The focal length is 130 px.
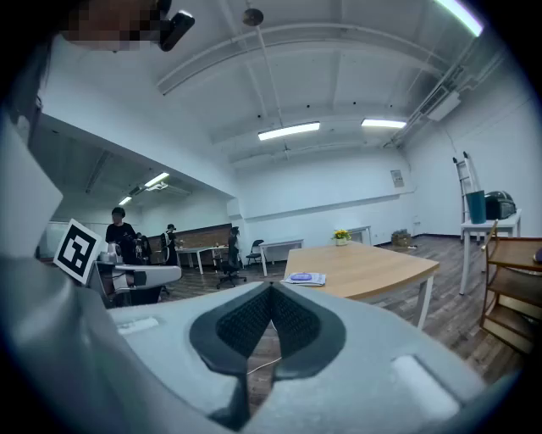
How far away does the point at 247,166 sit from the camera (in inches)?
147.59

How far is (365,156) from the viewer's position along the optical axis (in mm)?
3178

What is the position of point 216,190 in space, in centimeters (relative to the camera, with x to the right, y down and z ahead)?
(-132.8, -64.1, 276.7)

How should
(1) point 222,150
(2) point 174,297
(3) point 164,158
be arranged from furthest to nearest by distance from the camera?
(1) point 222,150 > (2) point 174,297 > (3) point 164,158

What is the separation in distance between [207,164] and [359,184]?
3931mm

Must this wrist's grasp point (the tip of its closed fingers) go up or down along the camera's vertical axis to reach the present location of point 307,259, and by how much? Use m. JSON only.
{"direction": "down", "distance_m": 0.293}

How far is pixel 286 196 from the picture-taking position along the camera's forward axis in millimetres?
3533

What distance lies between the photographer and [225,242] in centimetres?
380.0

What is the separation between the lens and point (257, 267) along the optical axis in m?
3.423

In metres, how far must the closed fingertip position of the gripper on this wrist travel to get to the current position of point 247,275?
3.075

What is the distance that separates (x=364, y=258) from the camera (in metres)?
0.732

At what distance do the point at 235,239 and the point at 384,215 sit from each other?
4.096 m

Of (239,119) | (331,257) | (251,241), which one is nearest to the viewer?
(331,257)

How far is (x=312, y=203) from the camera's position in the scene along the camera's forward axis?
3.418m

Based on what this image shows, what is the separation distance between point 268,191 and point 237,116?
2.039 m

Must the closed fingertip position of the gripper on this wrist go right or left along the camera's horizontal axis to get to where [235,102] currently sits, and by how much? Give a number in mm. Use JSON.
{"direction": "left", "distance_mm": 723}

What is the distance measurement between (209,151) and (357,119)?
341.3 centimetres

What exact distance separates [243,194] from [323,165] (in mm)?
2484

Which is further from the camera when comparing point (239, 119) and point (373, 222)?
point (373, 222)

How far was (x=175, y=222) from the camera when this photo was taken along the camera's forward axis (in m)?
4.035

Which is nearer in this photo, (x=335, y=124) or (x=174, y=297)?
(x=174, y=297)

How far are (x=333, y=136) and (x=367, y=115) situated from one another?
3.539 ft

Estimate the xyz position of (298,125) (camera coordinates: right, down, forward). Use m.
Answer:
(0.447, -1.672, 2.001)

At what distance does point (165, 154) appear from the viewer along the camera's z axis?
4.657ft

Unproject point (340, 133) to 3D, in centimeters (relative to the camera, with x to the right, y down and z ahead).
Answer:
(180.0, -230.2, 287.4)

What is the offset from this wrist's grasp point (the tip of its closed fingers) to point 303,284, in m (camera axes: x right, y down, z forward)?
(0.146, 0.257, 0.443)

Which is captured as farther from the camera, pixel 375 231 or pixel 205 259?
pixel 205 259
